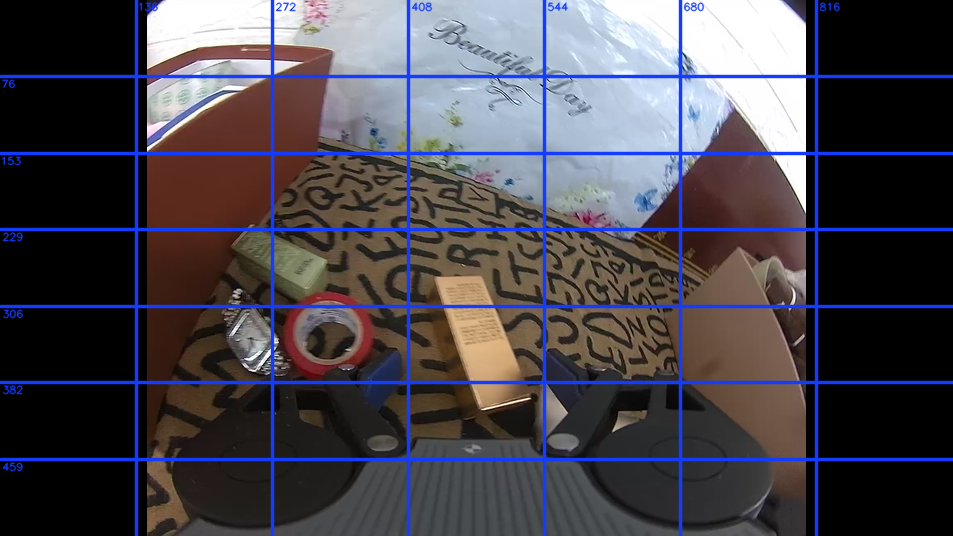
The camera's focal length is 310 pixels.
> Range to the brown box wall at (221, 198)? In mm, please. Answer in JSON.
{"result_mm": 123}
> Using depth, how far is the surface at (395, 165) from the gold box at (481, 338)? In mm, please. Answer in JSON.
{"result_mm": 210}
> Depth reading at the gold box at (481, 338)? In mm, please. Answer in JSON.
{"result_mm": 159}
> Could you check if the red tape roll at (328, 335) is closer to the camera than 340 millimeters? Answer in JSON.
{"result": true}
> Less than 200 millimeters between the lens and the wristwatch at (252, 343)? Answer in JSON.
{"result": true}
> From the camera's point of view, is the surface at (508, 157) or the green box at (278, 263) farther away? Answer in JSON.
{"result": "surface at (508, 157)"}
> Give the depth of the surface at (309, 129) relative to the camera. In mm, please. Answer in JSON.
{"result_mm": 215}
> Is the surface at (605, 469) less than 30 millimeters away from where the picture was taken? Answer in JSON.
{"result": false}
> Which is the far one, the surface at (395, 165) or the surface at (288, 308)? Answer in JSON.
{"result": "surface at (395, 165)"}
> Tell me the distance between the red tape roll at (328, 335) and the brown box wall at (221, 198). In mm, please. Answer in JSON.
{"result_mm": 102}
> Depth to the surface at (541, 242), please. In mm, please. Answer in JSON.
{"result_mm": 283}
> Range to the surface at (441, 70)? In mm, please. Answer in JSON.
{"result_mm": 250}
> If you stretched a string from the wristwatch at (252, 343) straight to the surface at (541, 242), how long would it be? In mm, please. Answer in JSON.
{"result_mm": 247}
